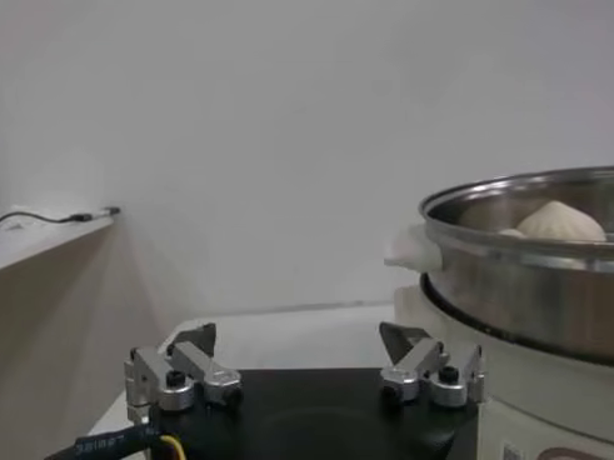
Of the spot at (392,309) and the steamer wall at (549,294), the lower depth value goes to the steamer wall at (549,294).
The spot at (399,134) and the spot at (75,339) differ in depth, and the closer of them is the spot at (399,134).
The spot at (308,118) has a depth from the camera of 25.9 inches.
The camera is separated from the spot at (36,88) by 26.9 inches.
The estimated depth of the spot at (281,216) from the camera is 27.4 inches.
